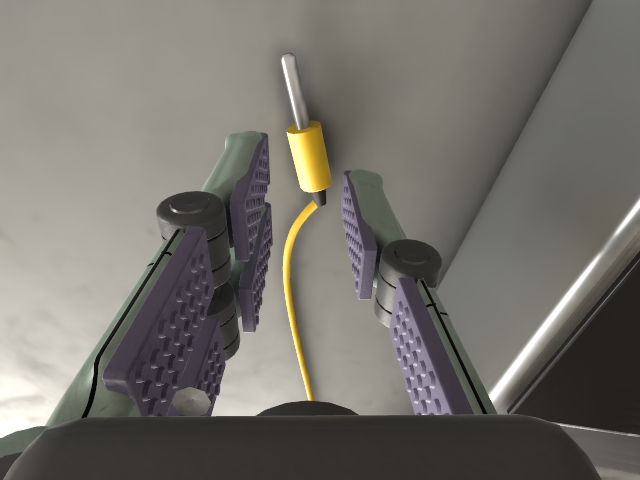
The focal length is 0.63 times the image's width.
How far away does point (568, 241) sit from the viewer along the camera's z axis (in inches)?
5.62

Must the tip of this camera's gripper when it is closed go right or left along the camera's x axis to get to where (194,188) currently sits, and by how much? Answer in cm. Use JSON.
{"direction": "left", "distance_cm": 5.6}

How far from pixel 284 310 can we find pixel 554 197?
15.3 cm

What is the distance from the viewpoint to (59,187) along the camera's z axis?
0.197 meters

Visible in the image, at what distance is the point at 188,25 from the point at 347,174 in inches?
3.49

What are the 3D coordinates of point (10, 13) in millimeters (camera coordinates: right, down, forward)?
(-118, -87, 156)

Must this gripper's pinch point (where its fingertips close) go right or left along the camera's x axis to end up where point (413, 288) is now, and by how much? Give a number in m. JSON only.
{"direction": "right", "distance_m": 0.025}

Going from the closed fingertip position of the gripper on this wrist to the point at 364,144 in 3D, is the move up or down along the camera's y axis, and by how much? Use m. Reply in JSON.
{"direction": "up", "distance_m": 0.037}

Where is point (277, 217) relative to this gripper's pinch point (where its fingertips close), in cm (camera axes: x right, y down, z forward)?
(-1.7, -0.4, 7.6)

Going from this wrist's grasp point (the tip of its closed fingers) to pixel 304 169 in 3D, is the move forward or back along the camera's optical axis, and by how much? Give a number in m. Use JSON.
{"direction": "forward", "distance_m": 0.046}

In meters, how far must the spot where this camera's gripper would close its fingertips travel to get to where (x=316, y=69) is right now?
0.074

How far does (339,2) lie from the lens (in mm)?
156

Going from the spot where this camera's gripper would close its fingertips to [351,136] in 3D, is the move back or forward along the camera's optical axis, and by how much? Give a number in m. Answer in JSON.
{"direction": "forward", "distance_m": 0.053}

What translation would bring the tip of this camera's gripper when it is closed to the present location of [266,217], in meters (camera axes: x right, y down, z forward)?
(-0.014, -0.001, 0.008)

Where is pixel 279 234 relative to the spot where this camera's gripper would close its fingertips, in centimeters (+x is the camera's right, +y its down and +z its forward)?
(-1.7, 0.4, 8.1)

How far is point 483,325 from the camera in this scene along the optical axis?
182 mm

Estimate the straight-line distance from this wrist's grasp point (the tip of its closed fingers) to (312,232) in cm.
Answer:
8.1

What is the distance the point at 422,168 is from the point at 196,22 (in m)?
0.115

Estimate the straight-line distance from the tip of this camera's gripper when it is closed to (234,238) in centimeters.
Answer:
3.6

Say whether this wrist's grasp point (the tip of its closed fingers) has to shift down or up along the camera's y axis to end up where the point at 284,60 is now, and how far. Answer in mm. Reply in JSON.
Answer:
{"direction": "up", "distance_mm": 62}
